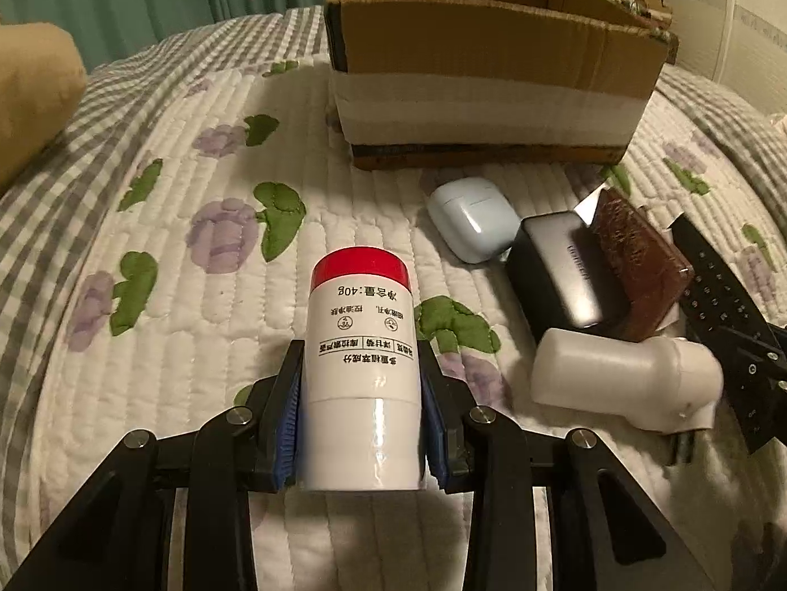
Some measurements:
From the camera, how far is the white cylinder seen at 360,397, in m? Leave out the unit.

0.080

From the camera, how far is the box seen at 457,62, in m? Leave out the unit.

0.149

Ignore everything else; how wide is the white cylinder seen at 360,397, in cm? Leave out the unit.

3.2

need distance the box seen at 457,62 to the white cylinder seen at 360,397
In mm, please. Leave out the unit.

157

